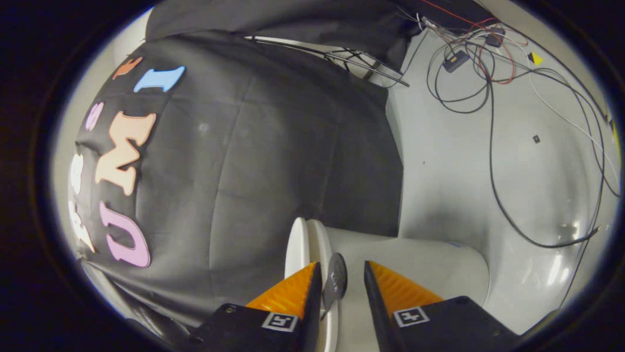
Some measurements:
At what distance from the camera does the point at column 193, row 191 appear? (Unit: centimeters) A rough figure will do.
54 cm

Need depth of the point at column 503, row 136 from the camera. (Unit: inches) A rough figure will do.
8 in

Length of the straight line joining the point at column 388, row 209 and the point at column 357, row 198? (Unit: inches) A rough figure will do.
4 in

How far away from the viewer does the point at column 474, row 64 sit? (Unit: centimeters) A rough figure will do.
26 cm

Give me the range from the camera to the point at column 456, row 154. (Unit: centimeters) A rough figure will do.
33 cm

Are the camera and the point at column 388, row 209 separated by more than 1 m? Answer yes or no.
No

